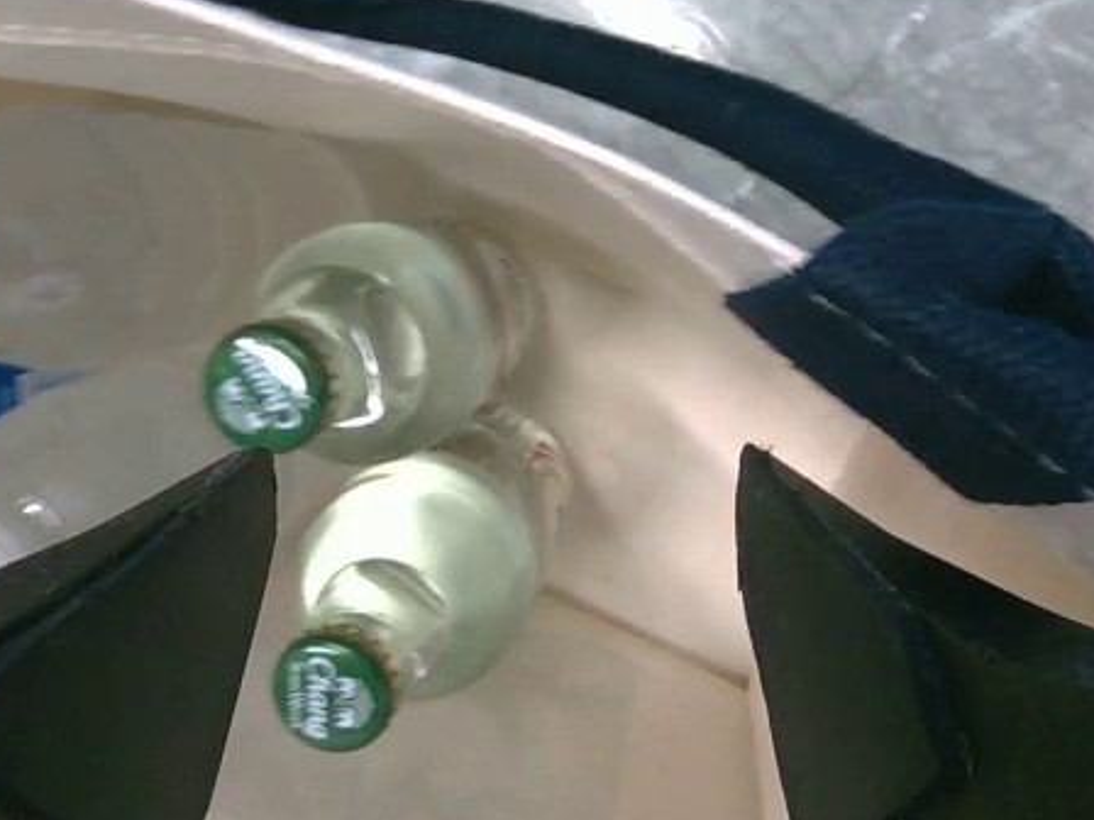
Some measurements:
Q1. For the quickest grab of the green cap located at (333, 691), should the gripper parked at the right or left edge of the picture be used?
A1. left

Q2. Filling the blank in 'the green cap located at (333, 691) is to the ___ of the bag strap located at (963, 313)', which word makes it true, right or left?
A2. left

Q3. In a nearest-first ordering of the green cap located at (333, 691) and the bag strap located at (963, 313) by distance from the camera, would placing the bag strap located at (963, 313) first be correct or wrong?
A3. correct

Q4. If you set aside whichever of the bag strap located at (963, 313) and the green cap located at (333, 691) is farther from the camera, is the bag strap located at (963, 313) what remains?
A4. yes

